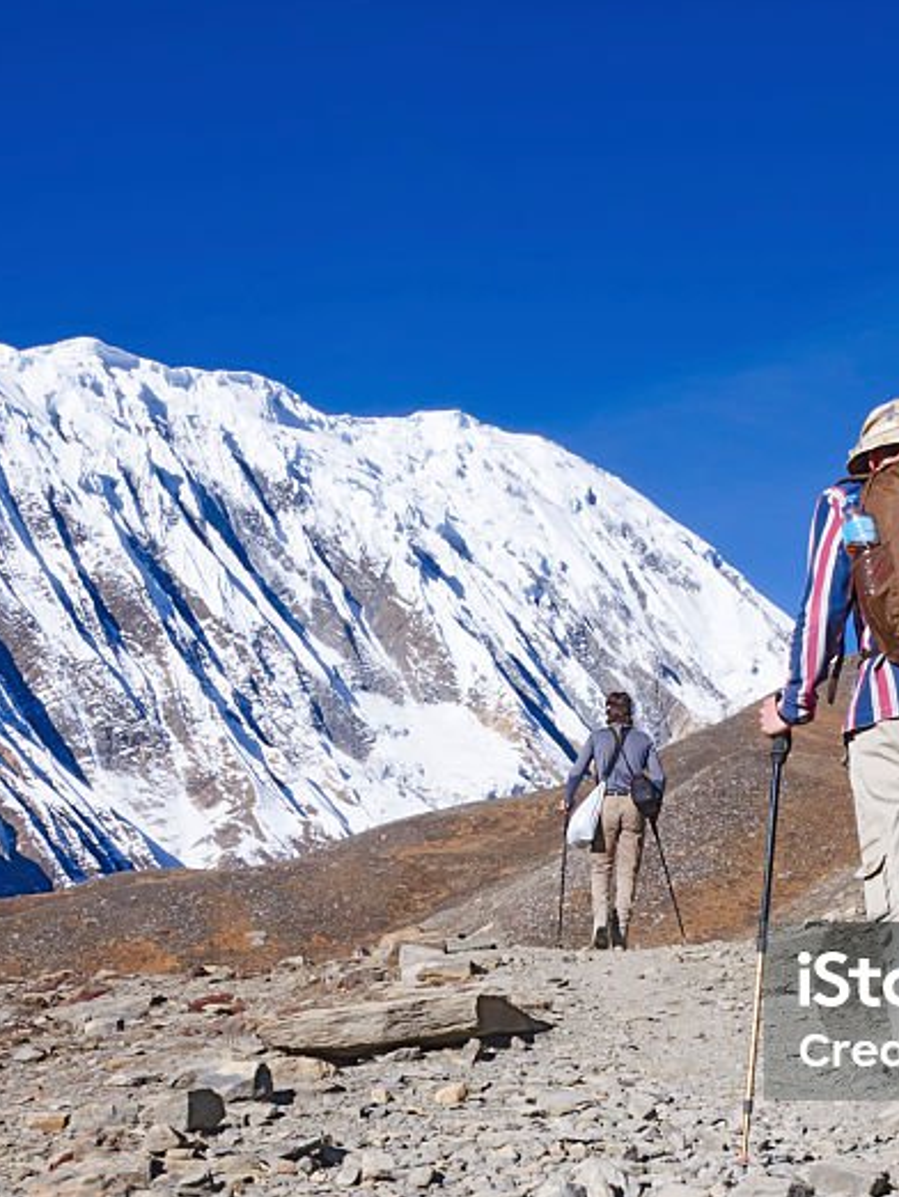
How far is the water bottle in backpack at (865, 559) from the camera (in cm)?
640.2
